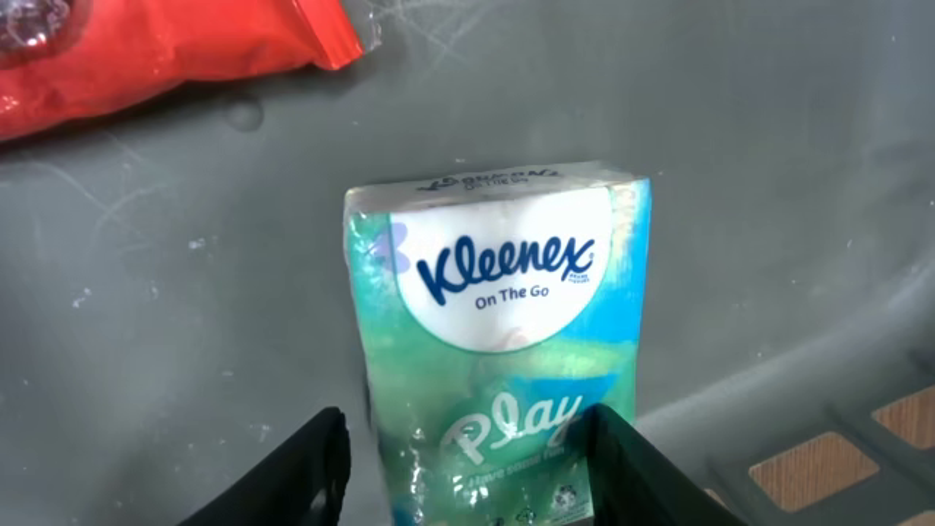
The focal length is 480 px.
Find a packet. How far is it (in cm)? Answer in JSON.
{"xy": [498, 254], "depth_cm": 7.1}
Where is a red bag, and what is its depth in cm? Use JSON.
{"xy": [95, 53], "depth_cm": 6.0}
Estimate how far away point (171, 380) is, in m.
0.096
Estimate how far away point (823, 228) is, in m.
0.114
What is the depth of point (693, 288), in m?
0.112
